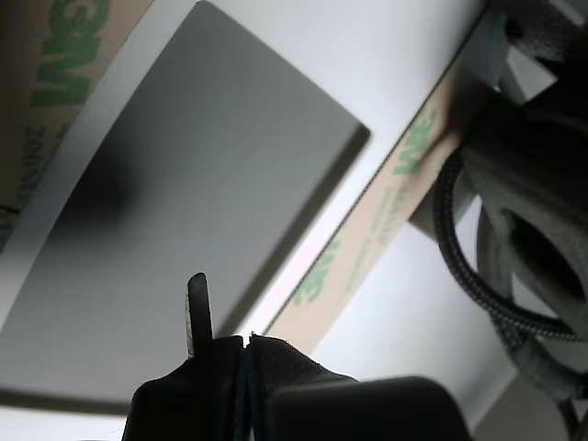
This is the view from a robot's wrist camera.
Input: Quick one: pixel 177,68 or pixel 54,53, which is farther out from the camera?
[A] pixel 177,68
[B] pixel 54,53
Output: [A]
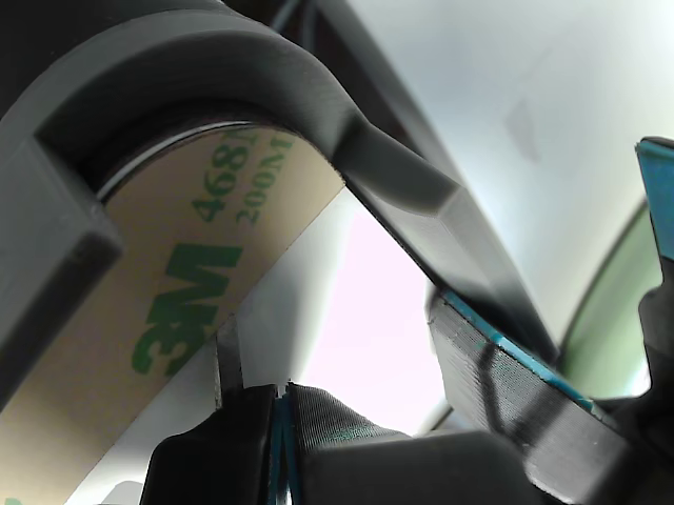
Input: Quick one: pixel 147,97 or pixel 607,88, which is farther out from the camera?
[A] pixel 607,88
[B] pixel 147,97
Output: [A]
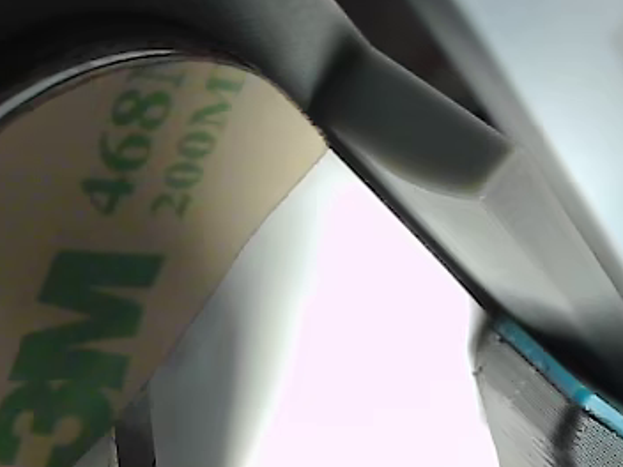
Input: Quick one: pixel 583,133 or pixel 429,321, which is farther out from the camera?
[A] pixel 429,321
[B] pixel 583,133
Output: [B]
